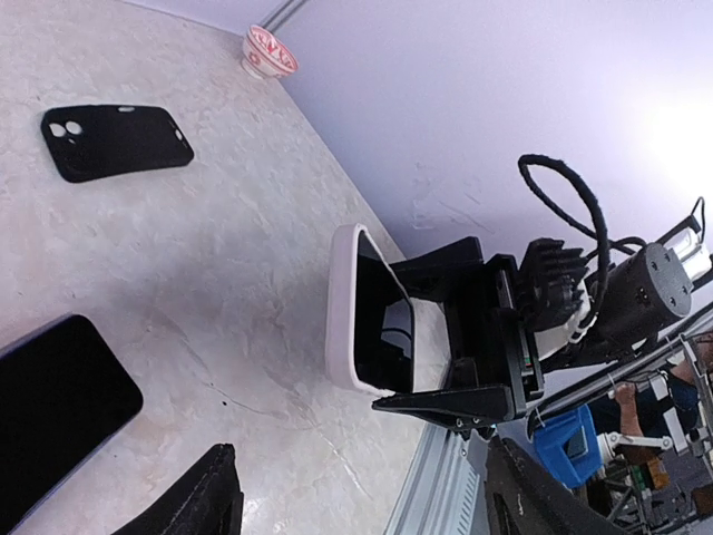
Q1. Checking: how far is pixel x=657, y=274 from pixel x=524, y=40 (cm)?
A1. 58.6

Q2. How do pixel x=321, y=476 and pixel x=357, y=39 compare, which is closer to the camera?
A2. pixel x=321, y=476

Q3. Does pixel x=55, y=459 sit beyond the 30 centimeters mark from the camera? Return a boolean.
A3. false

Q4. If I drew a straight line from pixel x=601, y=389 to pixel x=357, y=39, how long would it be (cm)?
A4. 87.1

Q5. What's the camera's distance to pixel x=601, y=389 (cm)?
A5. 68.6

